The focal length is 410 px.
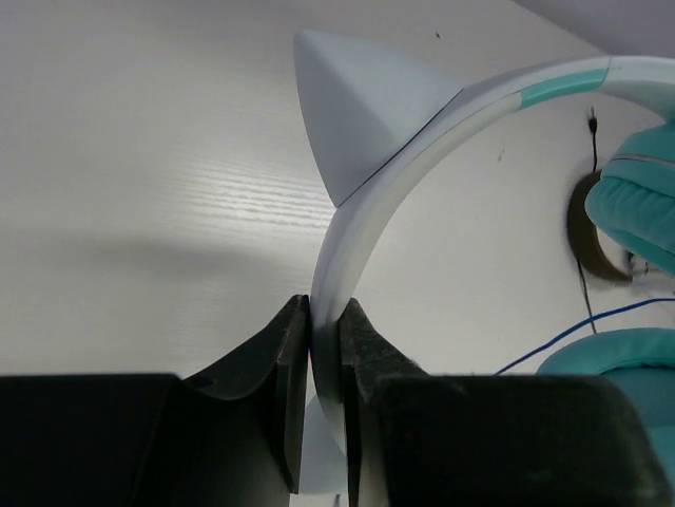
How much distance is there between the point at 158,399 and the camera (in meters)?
0.036

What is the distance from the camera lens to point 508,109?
0.111 meters

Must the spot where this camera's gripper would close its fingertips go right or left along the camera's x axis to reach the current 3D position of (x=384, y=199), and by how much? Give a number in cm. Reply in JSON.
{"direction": "right", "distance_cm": 1.8}

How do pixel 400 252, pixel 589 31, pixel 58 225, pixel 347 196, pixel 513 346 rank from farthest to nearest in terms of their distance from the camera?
1. pixel 589 31
2. pixel 513 346
3. pixel 400 252
4. pixel 58 225
5. pixel 347 196

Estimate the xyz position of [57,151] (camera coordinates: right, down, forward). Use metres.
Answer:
(-0.189, -0.072, 0.272)

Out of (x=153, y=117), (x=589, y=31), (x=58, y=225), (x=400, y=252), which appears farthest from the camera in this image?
(x=589, y=31)

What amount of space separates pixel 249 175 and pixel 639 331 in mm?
273

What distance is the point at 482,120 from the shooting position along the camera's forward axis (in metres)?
0.111

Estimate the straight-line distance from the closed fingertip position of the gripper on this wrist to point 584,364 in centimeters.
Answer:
12.0

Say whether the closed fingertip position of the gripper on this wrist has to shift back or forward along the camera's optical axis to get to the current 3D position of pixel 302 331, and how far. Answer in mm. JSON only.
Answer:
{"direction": "back", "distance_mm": 34}

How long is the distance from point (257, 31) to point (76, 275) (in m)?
0.237

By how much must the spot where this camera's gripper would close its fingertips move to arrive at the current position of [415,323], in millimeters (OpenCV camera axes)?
(78, 46, 251)

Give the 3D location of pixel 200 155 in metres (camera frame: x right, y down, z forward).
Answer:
(-0.107, -0.079, 0.315)

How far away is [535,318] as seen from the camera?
48.0 cm

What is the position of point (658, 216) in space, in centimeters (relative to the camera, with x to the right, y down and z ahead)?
(9.6, -1.3, 12.3)

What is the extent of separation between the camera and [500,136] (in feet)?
1.524

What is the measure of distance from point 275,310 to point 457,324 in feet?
0.643

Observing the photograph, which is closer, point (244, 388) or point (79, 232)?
point (244, 388)

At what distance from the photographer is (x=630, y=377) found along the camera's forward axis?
17.1 cm

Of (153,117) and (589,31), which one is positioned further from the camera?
(589,31)

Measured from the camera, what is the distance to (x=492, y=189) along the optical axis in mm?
455

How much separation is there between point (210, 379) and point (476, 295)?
40.1cm

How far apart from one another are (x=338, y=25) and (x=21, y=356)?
1.178 feet

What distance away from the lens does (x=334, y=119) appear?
12.2cm

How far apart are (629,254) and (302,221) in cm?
48.9

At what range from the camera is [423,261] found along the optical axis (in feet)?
1.340

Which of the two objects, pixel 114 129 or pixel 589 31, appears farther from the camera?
pixel 589 31
